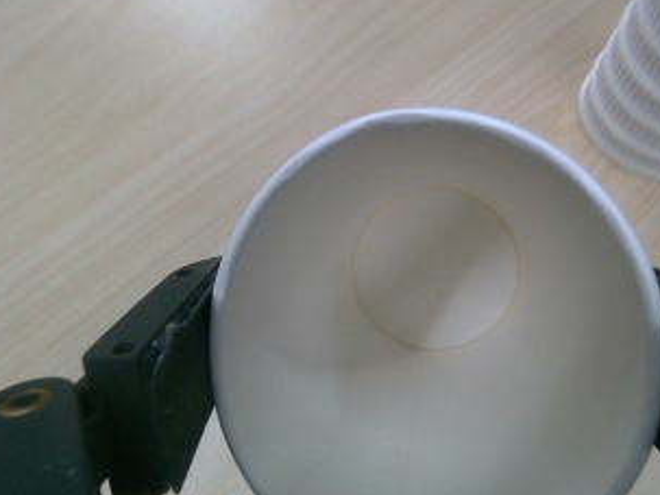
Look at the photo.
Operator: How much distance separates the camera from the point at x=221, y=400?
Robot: 8.4 centimetres
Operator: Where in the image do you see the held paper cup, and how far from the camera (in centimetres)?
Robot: x=428, y=319, 12.7 centimetres
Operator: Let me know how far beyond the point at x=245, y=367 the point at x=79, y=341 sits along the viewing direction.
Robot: 12.9 centimetres
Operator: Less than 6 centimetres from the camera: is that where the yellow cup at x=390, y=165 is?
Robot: I can't tell, because I don't see any yellow cup.
